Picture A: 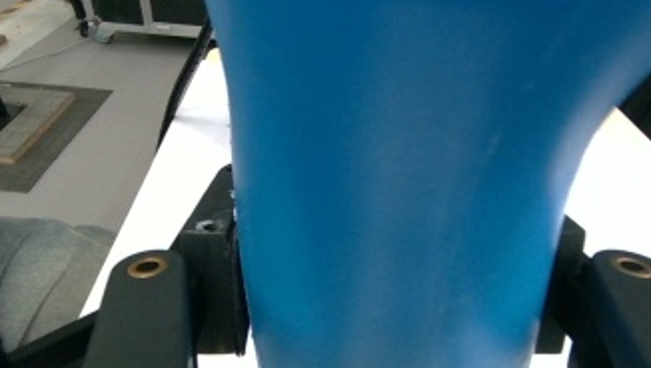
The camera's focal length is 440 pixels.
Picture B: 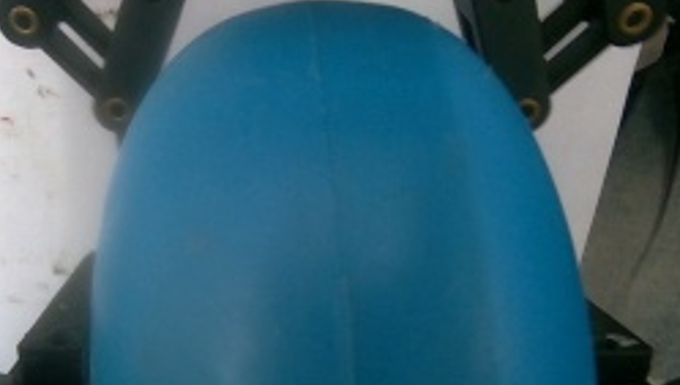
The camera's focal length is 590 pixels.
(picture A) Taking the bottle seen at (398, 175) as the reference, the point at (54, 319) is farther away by 370 mm.
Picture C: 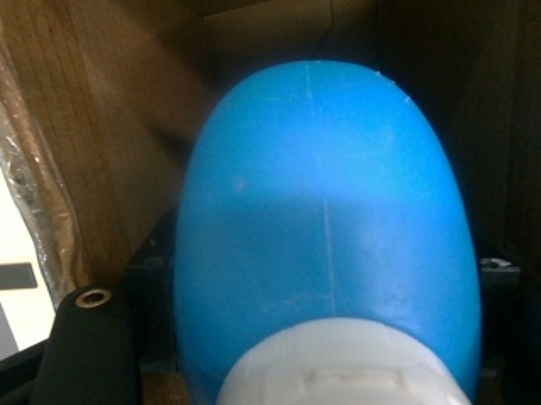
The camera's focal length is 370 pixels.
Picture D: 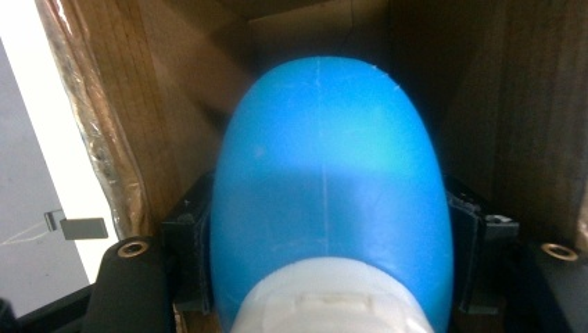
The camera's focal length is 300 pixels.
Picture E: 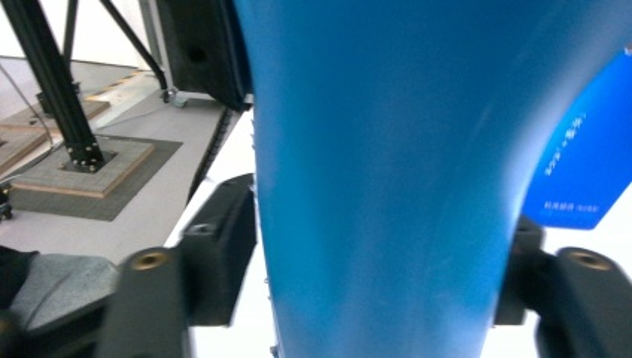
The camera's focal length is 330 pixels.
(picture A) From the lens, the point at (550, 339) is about 84 mm away.
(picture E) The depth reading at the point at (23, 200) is 1315 mm.
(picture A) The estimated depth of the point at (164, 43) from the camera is 2142 mm.
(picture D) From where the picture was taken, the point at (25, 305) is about 1181 mm away.
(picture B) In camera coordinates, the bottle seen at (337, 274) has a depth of 65 mm.
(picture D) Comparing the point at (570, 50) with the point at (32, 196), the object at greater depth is the point at (32, 196).
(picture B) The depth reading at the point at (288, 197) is 67 mm.
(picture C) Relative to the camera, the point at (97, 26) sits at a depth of 72 mm.
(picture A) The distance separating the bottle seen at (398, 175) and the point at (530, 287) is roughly 33 mm.
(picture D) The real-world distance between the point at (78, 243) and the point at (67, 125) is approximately 118 mm.
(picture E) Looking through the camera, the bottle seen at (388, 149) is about 47 mm away.
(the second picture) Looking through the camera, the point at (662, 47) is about 477 mm away.
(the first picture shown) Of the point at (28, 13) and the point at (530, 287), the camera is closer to the point at (530, 287).
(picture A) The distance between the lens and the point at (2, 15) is 2262 mm.
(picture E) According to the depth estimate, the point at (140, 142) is 1674 mm from the camera.
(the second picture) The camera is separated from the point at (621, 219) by 427 mm.
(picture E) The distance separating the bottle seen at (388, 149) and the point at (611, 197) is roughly 337 mm.
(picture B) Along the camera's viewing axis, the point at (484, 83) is 82 mm out.
